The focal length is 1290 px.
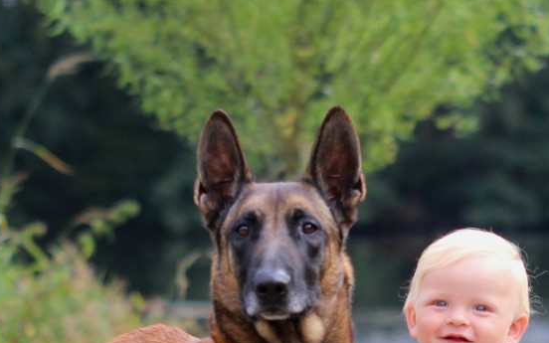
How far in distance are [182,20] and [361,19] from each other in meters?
1.69

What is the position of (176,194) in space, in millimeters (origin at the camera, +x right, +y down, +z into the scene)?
(-3443, 812, 45420)

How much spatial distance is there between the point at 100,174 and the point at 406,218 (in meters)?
12.9

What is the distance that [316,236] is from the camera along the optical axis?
4527mm

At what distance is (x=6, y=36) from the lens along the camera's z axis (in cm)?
4322

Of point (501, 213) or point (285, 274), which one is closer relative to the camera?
point (285, 274)

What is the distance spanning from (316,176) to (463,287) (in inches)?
28.2

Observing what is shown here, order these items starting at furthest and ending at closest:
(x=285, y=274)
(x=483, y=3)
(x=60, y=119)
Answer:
(x=60, y=119) > (x=483, y=3) > (x=285, y=274)

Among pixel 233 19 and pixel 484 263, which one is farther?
pixel 233 19

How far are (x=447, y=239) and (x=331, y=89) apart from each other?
6.13 metres

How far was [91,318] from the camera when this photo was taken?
1120 centimetres

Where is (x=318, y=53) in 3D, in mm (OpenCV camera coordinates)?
(384, -1021, 11170)

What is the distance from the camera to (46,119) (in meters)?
45.4

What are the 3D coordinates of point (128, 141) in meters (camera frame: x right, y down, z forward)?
(-5.24, -1.06, 46.61)

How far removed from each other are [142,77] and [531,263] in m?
26.5

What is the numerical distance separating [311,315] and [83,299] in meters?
7.22

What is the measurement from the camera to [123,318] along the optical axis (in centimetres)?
1163

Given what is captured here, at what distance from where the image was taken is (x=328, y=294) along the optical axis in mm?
4534

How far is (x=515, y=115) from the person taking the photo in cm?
5112

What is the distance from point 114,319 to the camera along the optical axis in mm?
11560

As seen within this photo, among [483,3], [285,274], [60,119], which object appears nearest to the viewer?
[285,274]

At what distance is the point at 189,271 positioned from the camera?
102 feet
